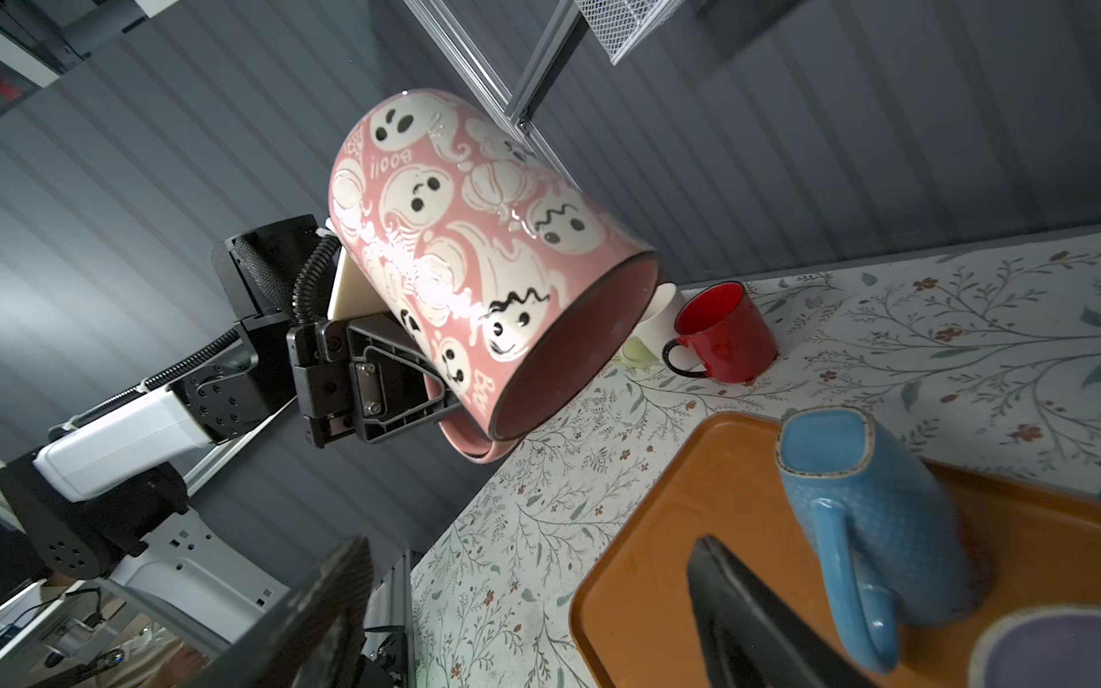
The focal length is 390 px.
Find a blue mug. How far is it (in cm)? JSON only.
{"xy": [863, 523], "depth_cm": 20.5}
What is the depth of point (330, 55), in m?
0.721
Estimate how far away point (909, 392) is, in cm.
31.9
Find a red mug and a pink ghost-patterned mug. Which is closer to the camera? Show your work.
Red mug: at (721, 333), depth: about 43.2 cm
Pink ghost-patterned mug: at (465, 255), depth: about 12.1 cm
Compare the depths: 12.1 < 43.2
Answer: pink ghost-patterned mug
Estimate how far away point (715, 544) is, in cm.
8.6
